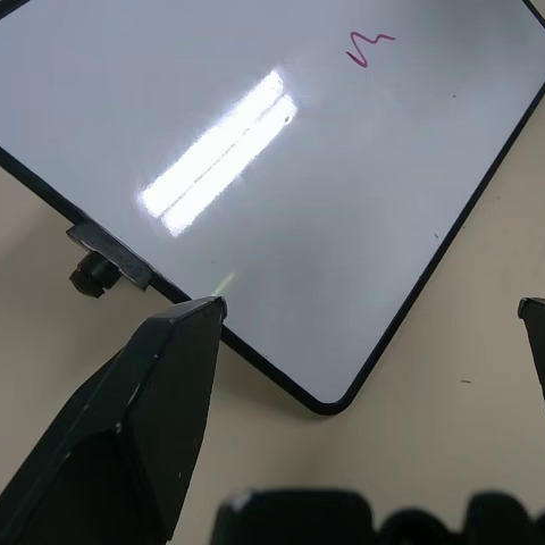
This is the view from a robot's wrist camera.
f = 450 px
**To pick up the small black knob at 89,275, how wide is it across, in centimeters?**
1.3 centimeters.

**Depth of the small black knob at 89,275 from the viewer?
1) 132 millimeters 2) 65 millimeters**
1)

